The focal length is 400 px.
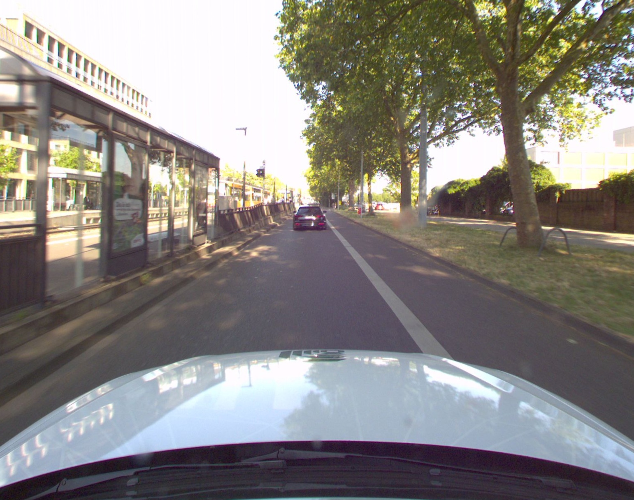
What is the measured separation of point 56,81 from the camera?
434cm

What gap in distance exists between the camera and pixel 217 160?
12.3 meters

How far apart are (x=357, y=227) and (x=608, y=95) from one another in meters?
13.4

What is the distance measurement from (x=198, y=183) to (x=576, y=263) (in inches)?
364

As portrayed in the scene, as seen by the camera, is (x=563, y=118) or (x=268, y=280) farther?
(x=563, y=118)

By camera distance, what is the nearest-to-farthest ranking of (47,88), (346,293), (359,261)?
(47,88) → (346,293) → (359,261)

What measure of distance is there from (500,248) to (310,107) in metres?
6.99

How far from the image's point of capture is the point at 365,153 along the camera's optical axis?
128 ft

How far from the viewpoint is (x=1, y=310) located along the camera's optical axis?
3880 mm

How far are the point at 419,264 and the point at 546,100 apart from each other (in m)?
19.4

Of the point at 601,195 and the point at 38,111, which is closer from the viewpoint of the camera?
the point at 38,111

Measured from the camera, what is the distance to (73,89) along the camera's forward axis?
4.59 metres

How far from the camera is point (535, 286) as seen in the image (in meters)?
6.74

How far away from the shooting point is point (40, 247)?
14.2 ft

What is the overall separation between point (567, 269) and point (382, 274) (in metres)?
3.80

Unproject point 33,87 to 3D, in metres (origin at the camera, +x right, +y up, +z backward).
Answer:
(-3.17, 1.79, -4.19)

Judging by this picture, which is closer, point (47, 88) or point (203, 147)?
point (47, 88)

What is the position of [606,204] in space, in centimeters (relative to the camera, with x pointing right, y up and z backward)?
(1495, 239, -2091)

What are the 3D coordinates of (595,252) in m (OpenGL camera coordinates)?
(7.74, -0.01, -11.41)

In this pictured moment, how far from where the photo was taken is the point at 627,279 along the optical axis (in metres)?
7.64

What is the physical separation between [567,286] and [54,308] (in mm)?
7313

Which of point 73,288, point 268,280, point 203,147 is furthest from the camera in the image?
point 203,147

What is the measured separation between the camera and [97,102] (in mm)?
5208
